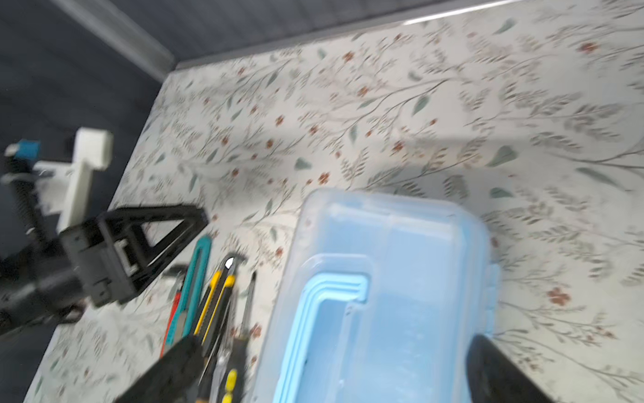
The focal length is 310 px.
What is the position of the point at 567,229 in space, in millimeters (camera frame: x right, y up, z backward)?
(225, -23, -277)

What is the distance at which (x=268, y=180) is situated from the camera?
1.568ft

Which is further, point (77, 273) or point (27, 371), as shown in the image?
point (27, 371)

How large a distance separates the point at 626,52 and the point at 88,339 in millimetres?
833

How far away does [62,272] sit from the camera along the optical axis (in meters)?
0.27

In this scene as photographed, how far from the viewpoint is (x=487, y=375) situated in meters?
0.08

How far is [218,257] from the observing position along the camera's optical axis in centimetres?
47.9

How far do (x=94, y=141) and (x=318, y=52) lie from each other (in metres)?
0.36

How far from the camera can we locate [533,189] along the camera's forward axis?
30.0cm

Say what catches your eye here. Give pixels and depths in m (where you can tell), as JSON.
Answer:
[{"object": "tools", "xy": [216, 299], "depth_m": 0.435}, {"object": "box", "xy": [386, 290]}]

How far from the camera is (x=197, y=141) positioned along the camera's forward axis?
1.959ft

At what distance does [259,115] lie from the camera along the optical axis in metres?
0.54

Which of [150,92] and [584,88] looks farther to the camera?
[150,92]

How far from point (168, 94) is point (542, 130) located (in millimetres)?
725

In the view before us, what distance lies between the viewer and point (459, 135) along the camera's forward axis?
35.2 centimetres

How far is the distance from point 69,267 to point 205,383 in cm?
22.0

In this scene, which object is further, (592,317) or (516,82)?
(516,82)

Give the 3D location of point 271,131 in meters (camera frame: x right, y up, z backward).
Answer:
(-0.083, 0.110, -0.508)
